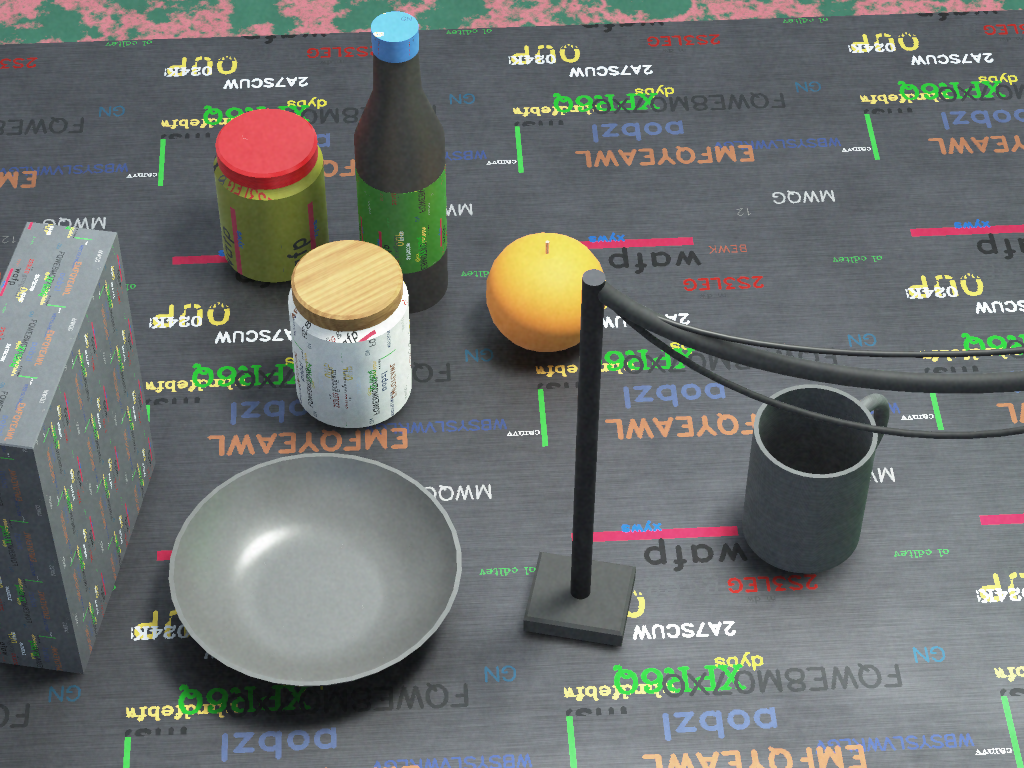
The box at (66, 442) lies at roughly 1.35 metres from the camera.
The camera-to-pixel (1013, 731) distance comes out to 1.42 metres.
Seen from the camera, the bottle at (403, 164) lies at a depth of 1.54 metres.
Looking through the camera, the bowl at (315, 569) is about 1.49 metres away.
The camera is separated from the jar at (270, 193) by 1.60 metres.
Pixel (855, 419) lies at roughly 1.48 metres from the camera.
